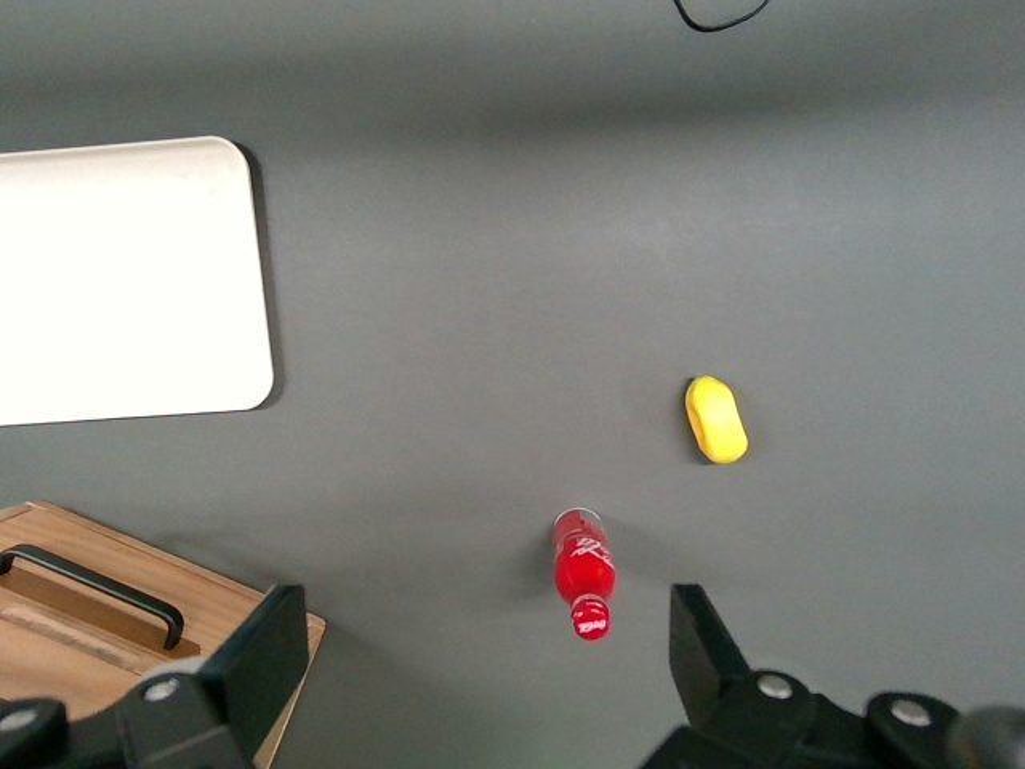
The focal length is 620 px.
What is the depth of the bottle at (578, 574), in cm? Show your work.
Actual size ≈ 4.9 cm
Edges: (554, 575), (613, 573)
Size in the image = √((613 − 554)² + (575 − 573)²) = 59 px
Depth = focal length × actual size ÷ size in the image = 620 × 4.9 ÷ 59 = 51.5 cm
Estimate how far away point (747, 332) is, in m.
0.609
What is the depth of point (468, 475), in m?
0.630
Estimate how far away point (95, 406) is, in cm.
62.3
